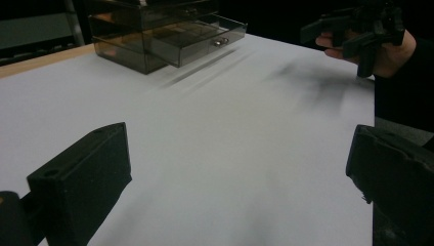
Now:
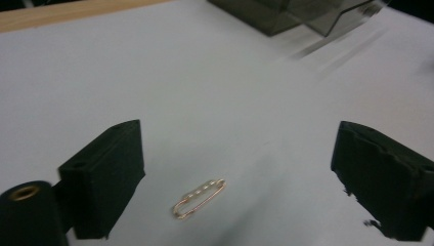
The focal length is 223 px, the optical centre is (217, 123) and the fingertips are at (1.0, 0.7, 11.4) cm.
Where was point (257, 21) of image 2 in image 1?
[137, 65]
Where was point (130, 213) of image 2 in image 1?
out of view
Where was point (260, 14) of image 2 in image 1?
[138, 60]
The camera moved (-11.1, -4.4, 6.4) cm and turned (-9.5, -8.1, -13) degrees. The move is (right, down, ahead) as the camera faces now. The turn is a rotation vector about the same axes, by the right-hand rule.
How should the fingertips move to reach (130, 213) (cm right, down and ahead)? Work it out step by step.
Match in image 1: out of view, so can't triangulate
Estimated depth: about 13.3 cm
Right of the camera = (x - centre x) * depth / focal length = (130 - 217) * 13.3 / 223 = -5.2 cm
Down from the camera = (y - centre y) * depth / focal length = (213 - 123) * 13.3 / 223 = 5.4 cm
From the fingertips = (right, down, depth) - fingertips = (-5.2, 5.4, 13.3) - (1.0, 0.7, 11.4) = (-6.2, 4.7, 1.9) cm
Would closing now pinch that exact spot? no
